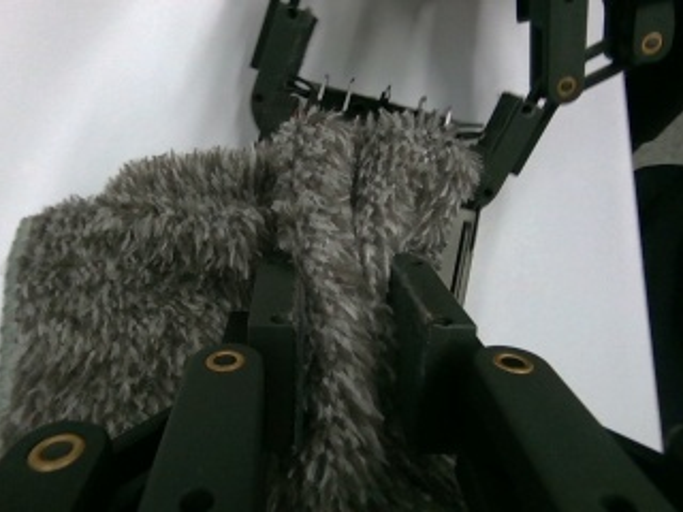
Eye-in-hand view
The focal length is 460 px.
I wonder if the spot at (494, 39) is further away from the camera than the spot at (302, 331).
[a] No [b] Yes
b
What's the distance between the cloth at (135, 265) and the spot at (573, 353)?
[a] 145 mm [b] 246 mm [c] 85 mm
a
i need the depth for the cloth at (135, 265)
[a] 63 mm [b] 155 mm [c] 40 mm [d] 99 mm
d
So how far away from us is the spot at (159, 434) in this picture?
[a] 65 mm [b] 43 mm [c] 97 mm
a
Range to the spot at (462, 163)?
[a] 70 mm [b] 103 mm
b
